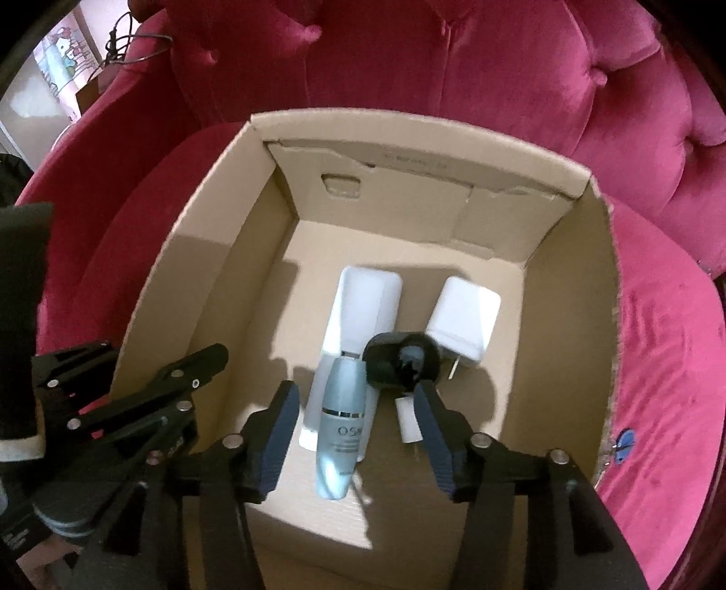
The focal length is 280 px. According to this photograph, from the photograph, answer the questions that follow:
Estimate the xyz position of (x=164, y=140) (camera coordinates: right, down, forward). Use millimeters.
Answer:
(-348, -311, 338)

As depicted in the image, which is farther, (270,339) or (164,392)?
(270,339)

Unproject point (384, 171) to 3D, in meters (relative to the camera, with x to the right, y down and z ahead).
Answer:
(0.017, -0.092, 0.163)

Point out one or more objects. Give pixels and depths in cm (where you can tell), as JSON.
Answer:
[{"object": "white charger", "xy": [462, 322], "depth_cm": 16.9}, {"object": "seat", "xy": [671, 363]}, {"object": "pale blue cosmetic bottle", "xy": [339, 430], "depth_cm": 14.5}, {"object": "open cardboard box", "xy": [208, 254], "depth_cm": 14.0}]

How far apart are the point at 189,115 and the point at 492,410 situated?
63.4 cm

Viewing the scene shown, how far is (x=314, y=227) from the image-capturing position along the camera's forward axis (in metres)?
0.238

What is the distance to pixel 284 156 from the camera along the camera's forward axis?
0.169 metres

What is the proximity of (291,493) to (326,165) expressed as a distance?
23.3 centimetres

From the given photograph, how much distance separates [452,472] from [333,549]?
0.162 metres

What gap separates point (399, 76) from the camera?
24.2cm

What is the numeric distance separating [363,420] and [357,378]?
0.082ft

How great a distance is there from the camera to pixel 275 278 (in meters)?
0.226

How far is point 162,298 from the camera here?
0.382ft

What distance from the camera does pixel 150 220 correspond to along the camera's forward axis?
11.38 inches

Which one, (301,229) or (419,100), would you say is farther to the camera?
(419,100)

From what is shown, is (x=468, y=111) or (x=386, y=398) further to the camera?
(x=468, y=111)

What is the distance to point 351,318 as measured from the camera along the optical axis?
0.189 metres

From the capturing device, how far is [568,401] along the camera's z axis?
0.331 ft
